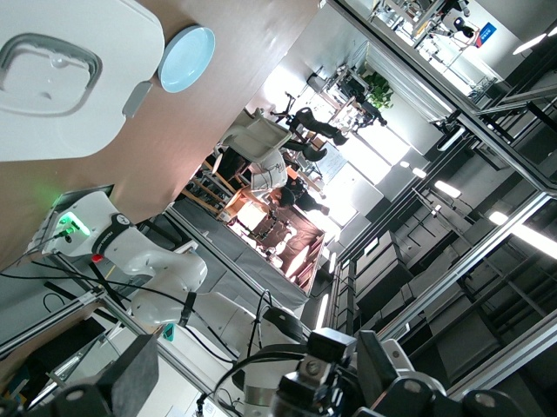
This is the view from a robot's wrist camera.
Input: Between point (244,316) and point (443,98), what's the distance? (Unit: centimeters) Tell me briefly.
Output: From point (244,316) to point (443,98) it is 115.4 centimeters.
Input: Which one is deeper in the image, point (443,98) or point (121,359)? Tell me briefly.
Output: For point (121,359) versus point (443,98), the deeper object is point (443,98).
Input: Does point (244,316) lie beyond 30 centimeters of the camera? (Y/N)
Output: Y
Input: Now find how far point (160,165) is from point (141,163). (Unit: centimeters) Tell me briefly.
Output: A straight line from point (141,163) to point (160,165) would be 13.8 centimeters long.
